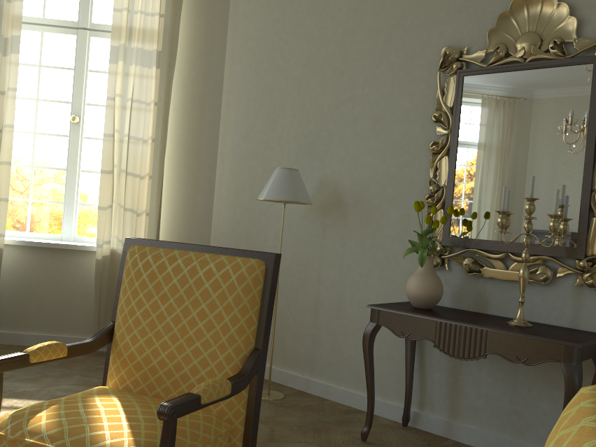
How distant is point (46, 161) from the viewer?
17.8 feet

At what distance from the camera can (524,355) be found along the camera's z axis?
2853 millimetres

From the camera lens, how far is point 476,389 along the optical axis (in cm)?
355

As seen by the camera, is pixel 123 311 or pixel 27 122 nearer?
pixel 123 311

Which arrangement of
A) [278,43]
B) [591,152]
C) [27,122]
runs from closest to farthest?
[591,152]
[278,43]
[27,122]

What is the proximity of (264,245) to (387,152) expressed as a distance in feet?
4.16

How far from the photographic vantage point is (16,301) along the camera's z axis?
5.10 meters

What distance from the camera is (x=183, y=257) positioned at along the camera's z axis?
7.33ft

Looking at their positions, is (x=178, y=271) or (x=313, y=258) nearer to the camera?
(x=178, y=271)

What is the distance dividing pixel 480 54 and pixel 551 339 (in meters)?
1.74

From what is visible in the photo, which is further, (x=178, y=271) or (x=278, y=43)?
(x=278, y=43)

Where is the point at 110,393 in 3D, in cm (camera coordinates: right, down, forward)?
(-63, 57, 207)

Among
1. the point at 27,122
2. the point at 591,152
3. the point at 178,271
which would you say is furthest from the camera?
the point at 27,122

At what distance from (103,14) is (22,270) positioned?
2291 millimetres

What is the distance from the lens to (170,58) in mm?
5013

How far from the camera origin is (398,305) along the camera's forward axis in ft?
11.6

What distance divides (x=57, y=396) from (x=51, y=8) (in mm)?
3381

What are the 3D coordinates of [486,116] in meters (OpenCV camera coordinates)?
(1.08, -0.61, 3.55)

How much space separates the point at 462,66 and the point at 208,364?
248cm

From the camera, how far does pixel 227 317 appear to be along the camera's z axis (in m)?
2.10

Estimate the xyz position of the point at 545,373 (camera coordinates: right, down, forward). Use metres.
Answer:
(1.33, 0.81, 3.30)

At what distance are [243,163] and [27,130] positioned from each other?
77.7 inches

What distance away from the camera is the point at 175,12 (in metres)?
4.98
